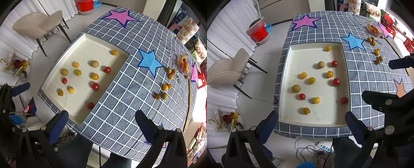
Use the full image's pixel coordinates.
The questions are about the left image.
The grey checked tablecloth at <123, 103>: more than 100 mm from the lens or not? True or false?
True

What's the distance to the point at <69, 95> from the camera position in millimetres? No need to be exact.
Around 260 mm

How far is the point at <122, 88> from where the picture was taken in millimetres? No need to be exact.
Around 258 mm

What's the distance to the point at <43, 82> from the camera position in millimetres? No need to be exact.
Around 244 mm

